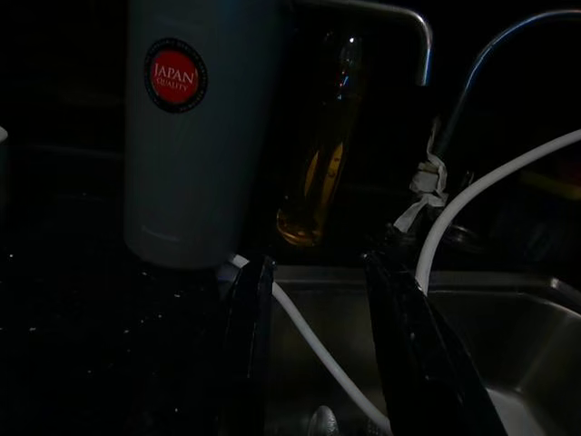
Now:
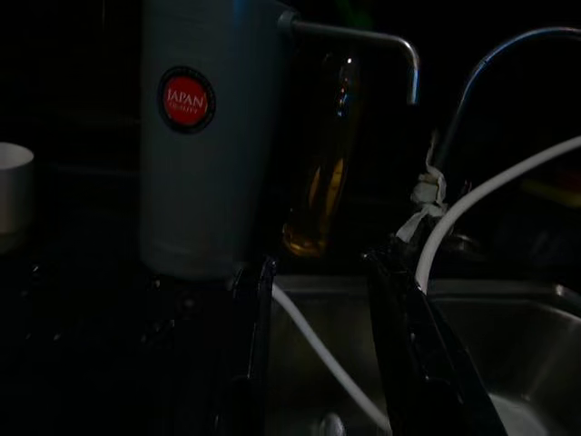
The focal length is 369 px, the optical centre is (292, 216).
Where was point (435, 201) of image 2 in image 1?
[435, 190]
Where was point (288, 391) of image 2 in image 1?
[279, 384]
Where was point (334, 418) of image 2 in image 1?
[326, 410]
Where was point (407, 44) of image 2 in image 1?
[419, 17]
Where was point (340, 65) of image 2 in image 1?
[342, 45]
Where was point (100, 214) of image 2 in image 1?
[84, 198]
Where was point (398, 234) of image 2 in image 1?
[395, 224]
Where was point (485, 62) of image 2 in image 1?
[492, 46]
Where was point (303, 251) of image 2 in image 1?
[298, 240]
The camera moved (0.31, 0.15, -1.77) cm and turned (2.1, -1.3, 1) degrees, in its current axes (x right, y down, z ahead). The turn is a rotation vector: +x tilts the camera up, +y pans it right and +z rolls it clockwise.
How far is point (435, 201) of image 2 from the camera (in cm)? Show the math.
Same point in image 1: (435, 190)
Lens distortion: small
With the camera's turn undone = (435, 190) rotated by (-2.1, 1.3, -1) degrees = (444, 201)
Parallax in x = 444 - 435 = 9 px, too small to triangulate
Estimated depth ≈ 45.3 cm
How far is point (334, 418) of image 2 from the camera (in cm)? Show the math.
Same point in image 1: (326, 410)
Lens distortion: small
With the camera's turn undone = (326, 410) rotated by (-2.1, 1.3, -1) degrees = (339, 427)
Parallax in y = 427 - 418 = 9 px, too small to triangulate
Estimated depth ≈ 46.0 cm
